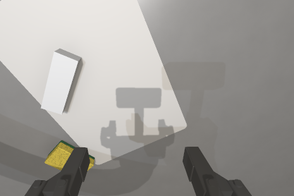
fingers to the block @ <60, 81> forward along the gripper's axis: 155 mm
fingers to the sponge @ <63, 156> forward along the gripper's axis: 157 mm
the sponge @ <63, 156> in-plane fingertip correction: Left 157 mm, down 168 mm
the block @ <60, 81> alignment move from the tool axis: Left 125 mm, up 5 mm
